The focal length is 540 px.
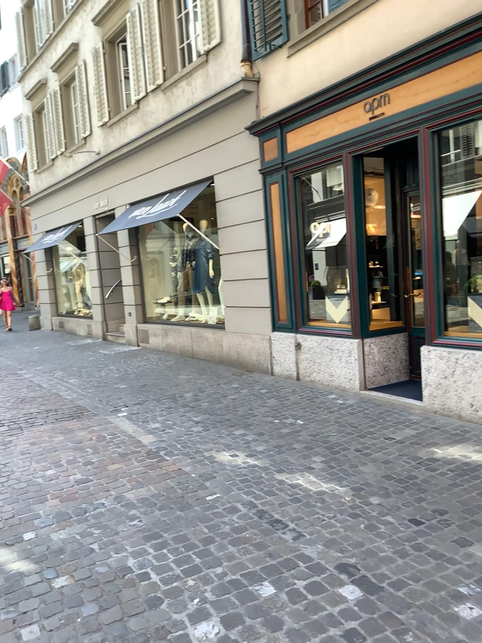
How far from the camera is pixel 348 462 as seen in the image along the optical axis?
4.19m

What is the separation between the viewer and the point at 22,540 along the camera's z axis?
3.24 metres

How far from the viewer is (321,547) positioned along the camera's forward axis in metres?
2.95

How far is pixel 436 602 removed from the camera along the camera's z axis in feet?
8.05

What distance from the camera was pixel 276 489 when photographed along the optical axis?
3752mm

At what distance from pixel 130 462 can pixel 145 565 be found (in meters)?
1.65

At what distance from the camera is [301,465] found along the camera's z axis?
4.19 m

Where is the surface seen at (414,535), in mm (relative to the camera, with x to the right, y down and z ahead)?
(982, 1227, 3055)

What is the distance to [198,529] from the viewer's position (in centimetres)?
321

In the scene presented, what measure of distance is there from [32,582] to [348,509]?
187 centimetres

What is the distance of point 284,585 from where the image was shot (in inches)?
103

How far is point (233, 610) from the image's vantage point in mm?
2457

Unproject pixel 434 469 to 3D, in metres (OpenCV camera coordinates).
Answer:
(1.41, 1.10, 3.94)

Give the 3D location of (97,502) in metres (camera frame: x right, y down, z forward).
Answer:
(-0.99, 1.25, 3.67)
